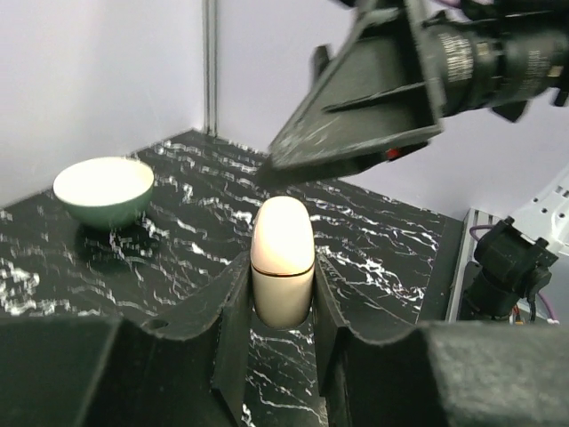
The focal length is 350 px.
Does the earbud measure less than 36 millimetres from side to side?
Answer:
yes
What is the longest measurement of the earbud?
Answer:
50 millimetres
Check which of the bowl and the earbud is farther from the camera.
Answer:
the bowl
